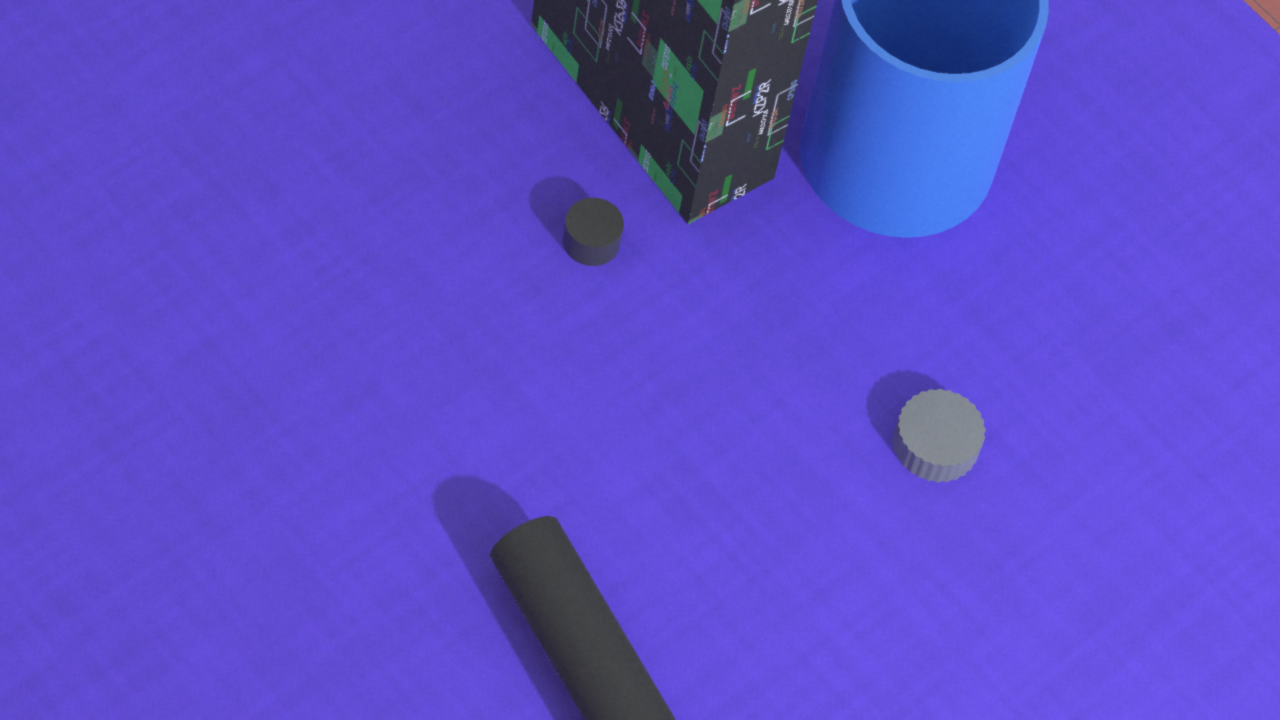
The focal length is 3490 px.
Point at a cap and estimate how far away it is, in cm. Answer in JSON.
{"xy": [593, 231], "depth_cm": 117.3}
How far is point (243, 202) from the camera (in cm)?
118.0
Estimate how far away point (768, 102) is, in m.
1.154
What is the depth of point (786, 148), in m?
1.213
